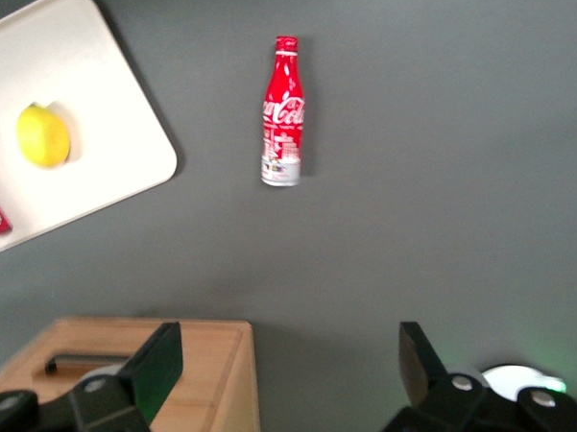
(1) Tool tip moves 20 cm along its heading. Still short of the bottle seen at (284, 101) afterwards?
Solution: yes
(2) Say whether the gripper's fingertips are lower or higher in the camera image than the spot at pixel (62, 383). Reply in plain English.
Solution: The gripper's fingertips are higher in the camera image.
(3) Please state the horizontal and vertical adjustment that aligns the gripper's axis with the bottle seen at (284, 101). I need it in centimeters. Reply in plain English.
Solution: The gripper should go 2.3 cm left and 13.8 cm up.
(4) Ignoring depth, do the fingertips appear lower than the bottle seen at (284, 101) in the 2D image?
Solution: Yes.
